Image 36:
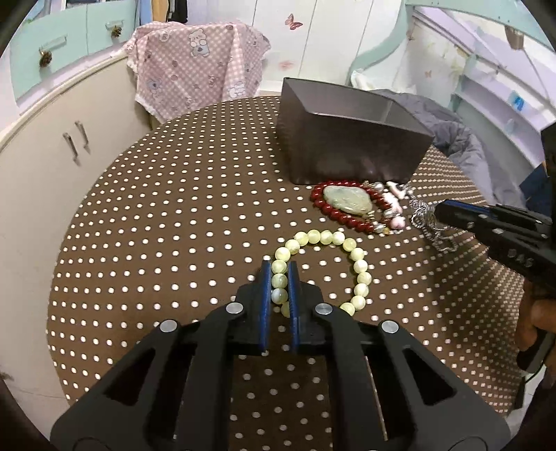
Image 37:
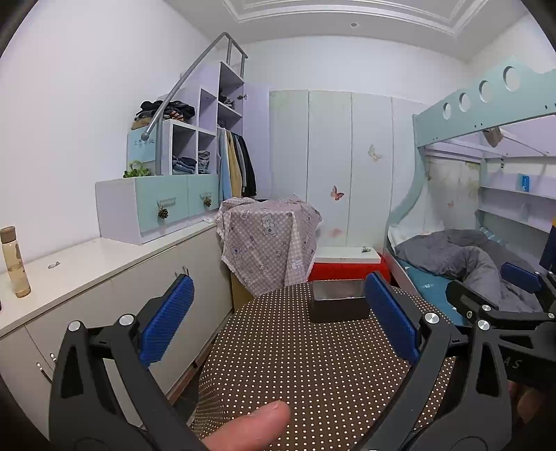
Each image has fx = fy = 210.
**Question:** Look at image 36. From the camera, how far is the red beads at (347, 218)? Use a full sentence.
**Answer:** The camera's distance to the red beads at (347, 218) comes out to 6.2 inches.

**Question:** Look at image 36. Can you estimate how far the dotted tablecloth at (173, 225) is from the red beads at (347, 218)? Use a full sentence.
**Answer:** The red beads at (347, 218) and the dotted tablecloth at (173, 225) are 5.0 inches apart.

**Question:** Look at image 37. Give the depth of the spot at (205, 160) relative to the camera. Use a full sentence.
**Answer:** The range from the camera to the spot at (205, 160) is 53.1 inches.

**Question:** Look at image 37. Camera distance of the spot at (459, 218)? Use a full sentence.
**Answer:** From where the picture was taken, the spot at (459, 218) is about 63.0 inches away.

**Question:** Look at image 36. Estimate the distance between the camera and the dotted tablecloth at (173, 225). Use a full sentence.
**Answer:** The distance between the lens and the dotted tablecloth at (173, 225) is 5.4 inches.

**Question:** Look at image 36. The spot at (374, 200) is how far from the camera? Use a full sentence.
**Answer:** The spot at (374, 200) lies at roughly 7.2 inches from the camera.

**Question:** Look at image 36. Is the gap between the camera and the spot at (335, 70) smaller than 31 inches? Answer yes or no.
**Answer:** no

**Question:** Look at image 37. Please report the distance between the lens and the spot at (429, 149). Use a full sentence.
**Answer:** The spot at (429, 149) lies at roughly 61.5 inches from the camera.

